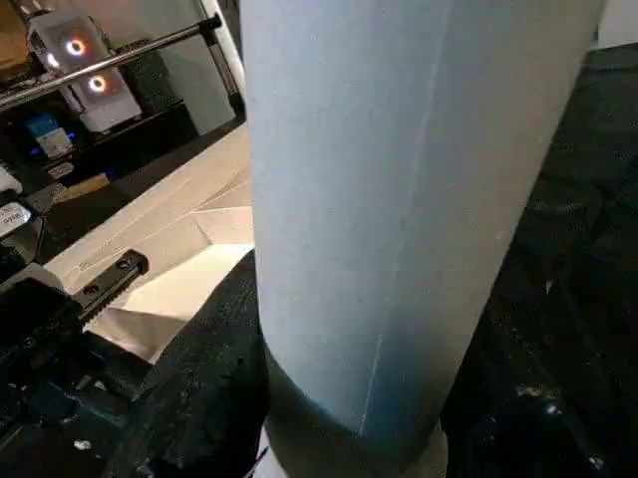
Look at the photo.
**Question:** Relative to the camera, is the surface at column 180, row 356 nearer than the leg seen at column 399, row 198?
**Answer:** No.

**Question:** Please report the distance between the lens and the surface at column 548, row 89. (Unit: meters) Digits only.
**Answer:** 0.044

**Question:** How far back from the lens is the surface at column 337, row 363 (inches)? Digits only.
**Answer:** 2.5

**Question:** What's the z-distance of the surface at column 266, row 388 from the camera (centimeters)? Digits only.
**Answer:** 7.7

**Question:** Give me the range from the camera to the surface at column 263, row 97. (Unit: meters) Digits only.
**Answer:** 0.050

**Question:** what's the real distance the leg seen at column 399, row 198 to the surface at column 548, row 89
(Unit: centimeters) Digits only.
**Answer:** 2.0

